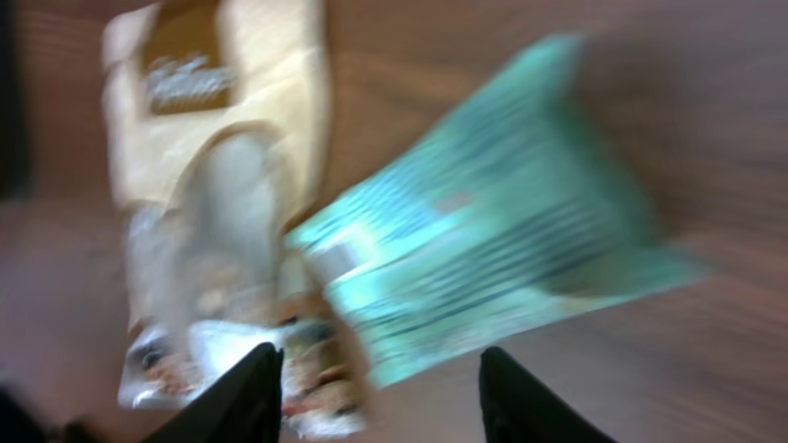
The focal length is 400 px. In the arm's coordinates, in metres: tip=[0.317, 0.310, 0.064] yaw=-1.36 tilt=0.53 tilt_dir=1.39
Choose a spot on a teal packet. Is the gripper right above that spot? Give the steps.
Teal packet: pixel (490, 239)
Spot straight below the gripper: (476, 274)
Offset right in the image ≈ 0.005 m
Offset up in the image ≈ 0.015 m
Image right, in the arm's axes = (cos(yaw), sin(yaw)) = (cos(-1.36), sin(-1.36)) = (0.209, -0.978)
Image up, in the arm's axes = (-sin(yaw), cos(yaw)) = (0.978, 0.209)
Move = offset right × image right + offset up × image up = 0.005 × (0.209, -0.978) + 0.015 × (0.978, 0.209) = (0.016, -0.002) m
New position = tip + move = (0.317, 0.310) + (0.016, -0.002) = (0.333, 0.308) m
Length of the move = √(0.016² + (-0.002)²) = 0.016 m
Lined up (within 0.02 m)? 0.016 < 0.02, so yes
